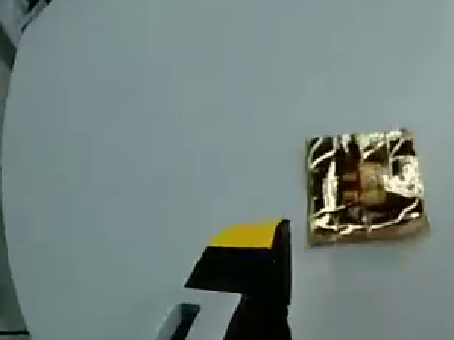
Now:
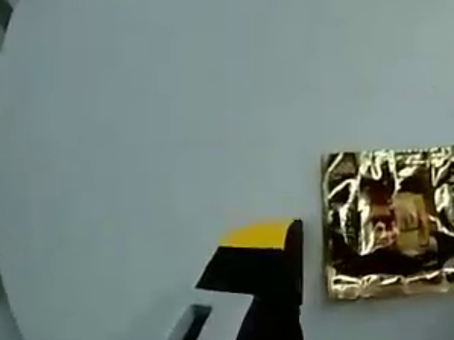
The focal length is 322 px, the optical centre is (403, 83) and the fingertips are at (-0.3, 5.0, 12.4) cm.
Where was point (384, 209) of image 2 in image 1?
[351, 175]
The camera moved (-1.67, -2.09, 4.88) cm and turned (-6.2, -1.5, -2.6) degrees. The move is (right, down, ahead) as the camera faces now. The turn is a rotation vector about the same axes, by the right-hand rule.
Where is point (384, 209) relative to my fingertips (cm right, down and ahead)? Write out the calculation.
In image 1: (351, 175)
Lens distortion: small
With the camera's turn undone = (351, 175) rotated by (6.2, 1.5, 2.6) degrees = (358, 136)
Shift in y = 136 − 209 = -73 px
Pixels from centre = 136 − 83 = 53 px
Depth = (focal length × move down − pixels from centre × move ahead) / shift = (322 × (-2.09) − 53 × 4.88) / (-73) = (-672.98 − 258.64) / (-73) = -931.62 / (-73) = 12.8 cm
Right of the camera ≈ -0.8 cm
Down from the camera ≈ 5.3 cm
From the fingertips = (right, down, depth) − fingertips = (-0.8, 5.3, 12.8) − (-0.3, 5.0, 12.4) = (-0.5, 0.3, 0.4) cm
Would the fingertips close on that exact spot? yes
